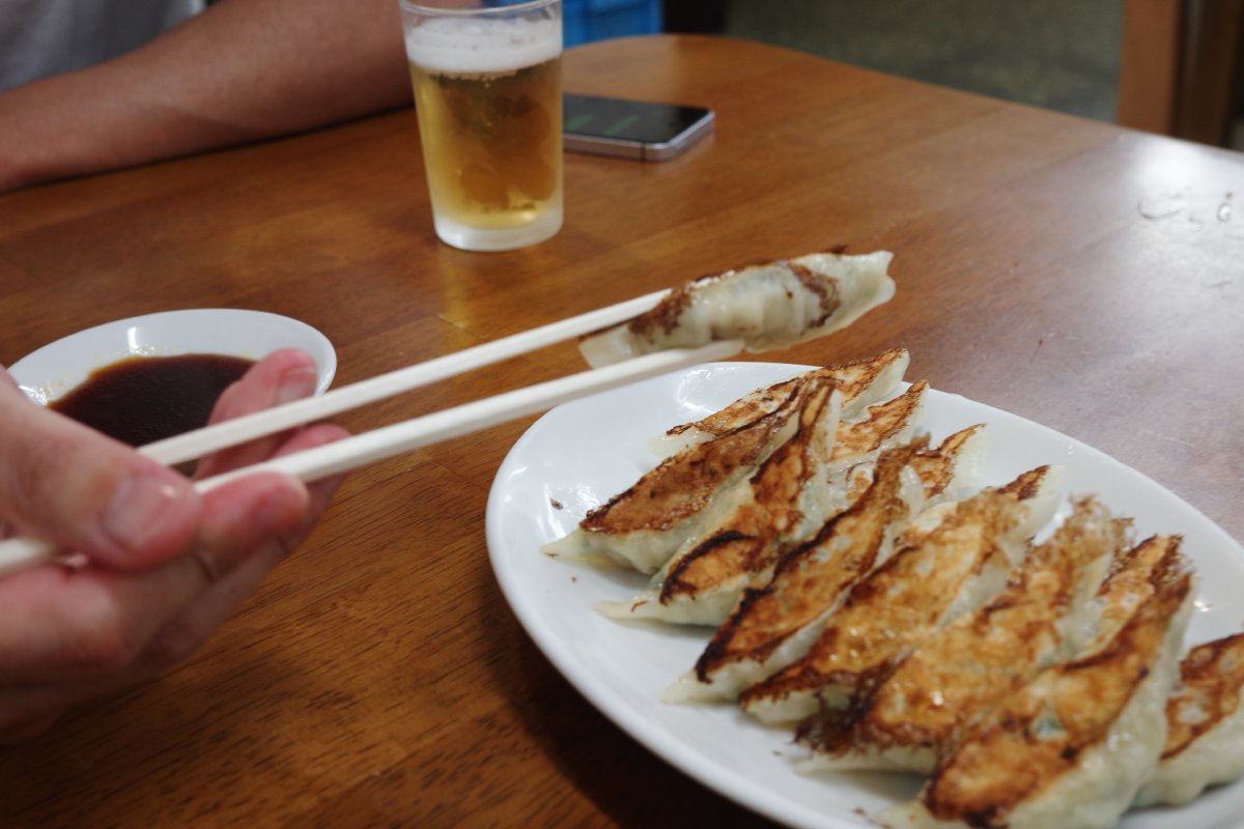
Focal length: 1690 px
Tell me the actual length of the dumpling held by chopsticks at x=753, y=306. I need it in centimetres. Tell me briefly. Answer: I make the dumpling held by chopsticks at x=753, y=306 about 8.0 centimetres.
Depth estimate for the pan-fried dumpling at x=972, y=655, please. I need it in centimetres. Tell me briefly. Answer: The camera is 38.2 centimetres from the pan-fried dumpling at x=972, y=655.
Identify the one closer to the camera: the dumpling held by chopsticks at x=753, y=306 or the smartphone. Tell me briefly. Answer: The dumpling held by chopsticks is closest.
